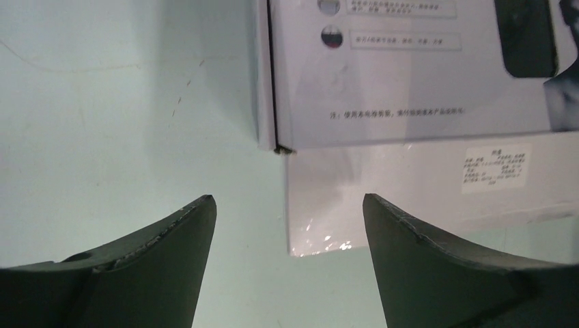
**How far is the fingertip position from the box at (401, 71), in mm? Answer in JSON.**
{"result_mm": 99}

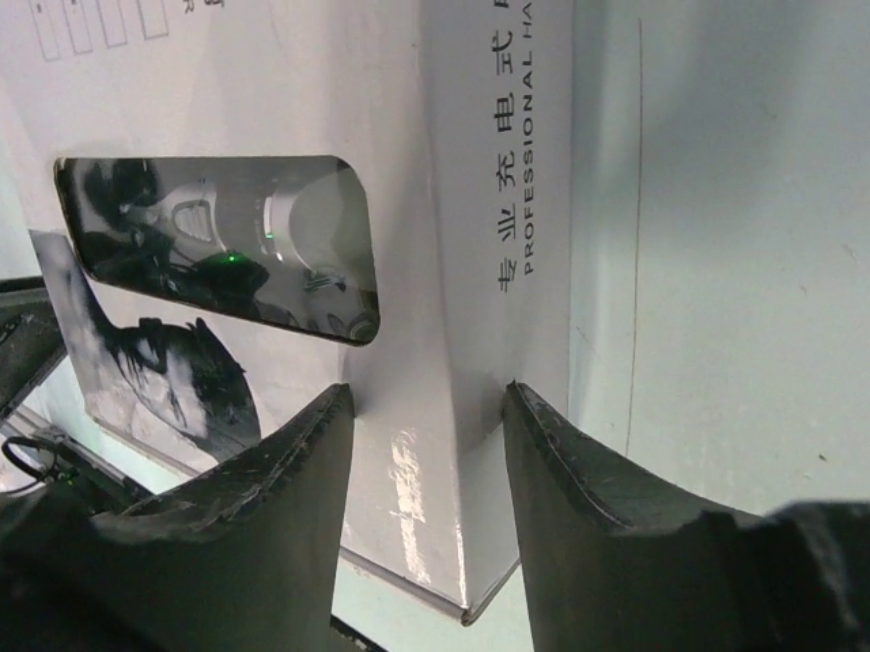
**How far is the fingertip position from the box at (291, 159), in mm? Answer in JSON.**
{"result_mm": 66}

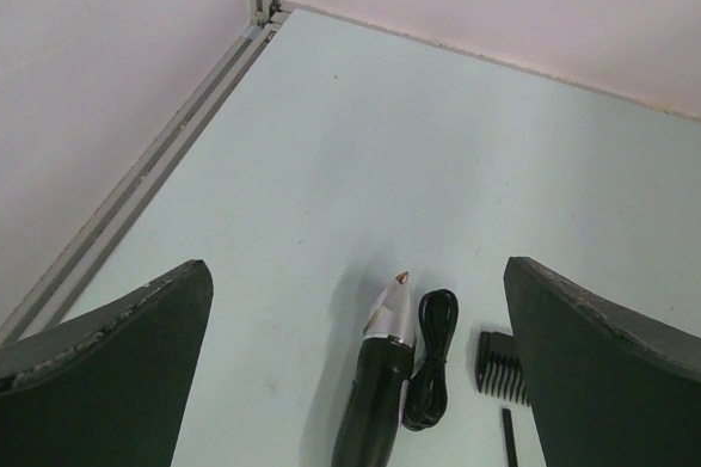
**How far is the fingertip position from the small black comb attachment, in mm? Answer in JSON.**
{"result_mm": 291}

